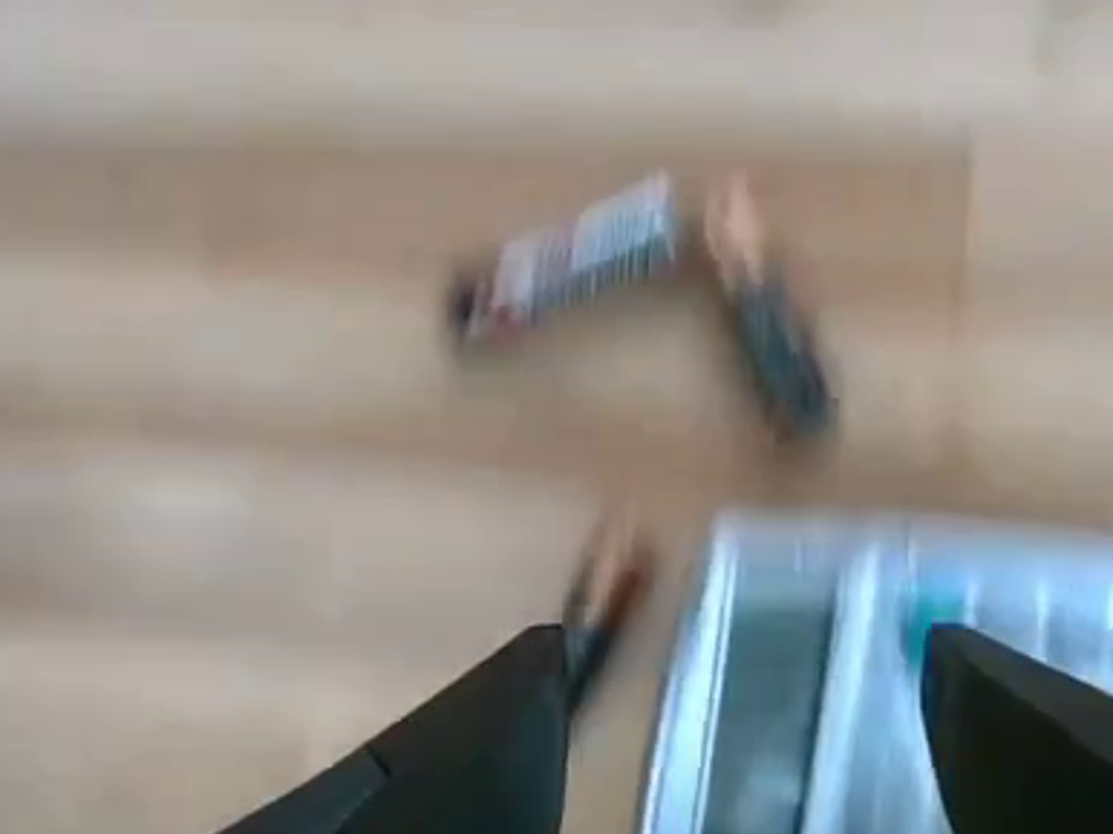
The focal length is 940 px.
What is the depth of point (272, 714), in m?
0.217
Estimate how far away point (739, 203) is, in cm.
19.2
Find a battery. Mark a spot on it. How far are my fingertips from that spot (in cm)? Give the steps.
Where the fingertips would meet: pixel (765, 662), depth ≈ 10.9 cm
Battery: pixel (555, 269), depth ≈ 19.7 cm
Ahead = object depth − fingertip depth = 19.7 − 10.9 = 8.8 cm
Right of the fingertips ≈ -3.6 cm
Down from the fingertips ≈ -6.8 cm
Distance = √(ahead² + right² + down²) = √(8.8² + (-3.6)² + (-6.8)²) = 11.7 cm
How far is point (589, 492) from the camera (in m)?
0.203
